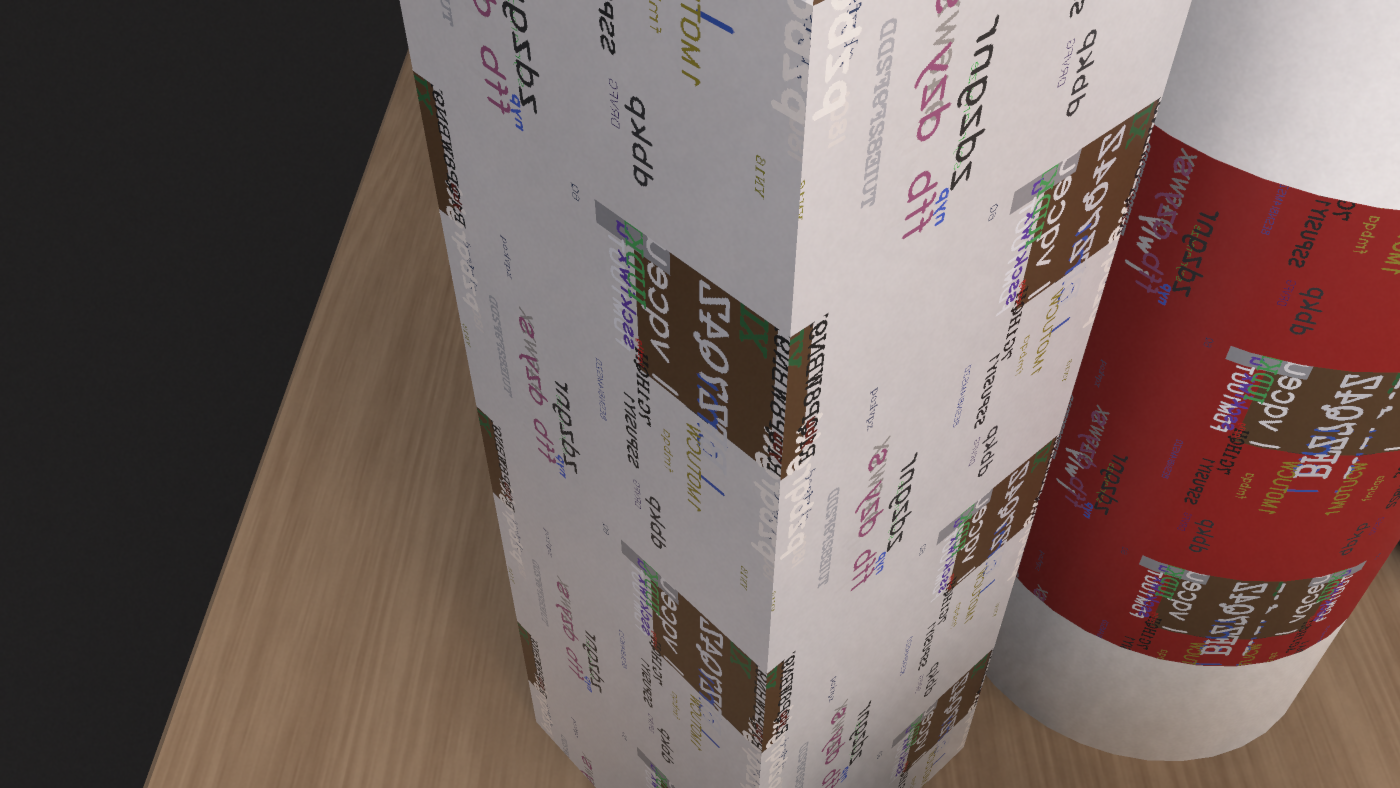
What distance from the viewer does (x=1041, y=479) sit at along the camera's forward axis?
213mm

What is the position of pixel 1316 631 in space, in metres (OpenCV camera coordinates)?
(0.126, 0.048, 0.249)

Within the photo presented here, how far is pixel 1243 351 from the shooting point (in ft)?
0.64

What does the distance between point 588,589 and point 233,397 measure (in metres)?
1.11

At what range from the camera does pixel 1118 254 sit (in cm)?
20.3

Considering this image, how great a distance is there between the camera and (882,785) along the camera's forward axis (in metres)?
0.25

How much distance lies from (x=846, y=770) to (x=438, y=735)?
10.6 centimetres

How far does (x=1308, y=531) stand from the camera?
220 millimetres

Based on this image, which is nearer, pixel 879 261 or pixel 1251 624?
pixel 879 261

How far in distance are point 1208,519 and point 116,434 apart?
1176mm

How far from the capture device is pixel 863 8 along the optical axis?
0.347 feet

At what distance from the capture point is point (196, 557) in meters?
1.09

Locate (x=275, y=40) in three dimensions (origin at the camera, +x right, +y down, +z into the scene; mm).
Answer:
(-599, -498, 1725)

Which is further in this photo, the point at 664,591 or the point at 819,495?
the point at 664,591

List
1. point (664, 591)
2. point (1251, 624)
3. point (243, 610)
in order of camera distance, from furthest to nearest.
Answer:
point (243, 610) > point (1251, 624) > point (664, 591)

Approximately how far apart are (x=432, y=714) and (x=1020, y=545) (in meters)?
0.15

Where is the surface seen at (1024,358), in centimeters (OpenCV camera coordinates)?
(4.7, -0.5, 17.6)

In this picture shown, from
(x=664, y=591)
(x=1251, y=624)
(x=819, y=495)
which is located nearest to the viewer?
(x=819, y=495)

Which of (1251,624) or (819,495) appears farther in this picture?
(1251,624)

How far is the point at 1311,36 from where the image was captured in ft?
0.53

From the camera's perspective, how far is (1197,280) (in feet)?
0.63

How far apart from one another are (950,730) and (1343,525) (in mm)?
91

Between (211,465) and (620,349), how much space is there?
110.7 centimetres
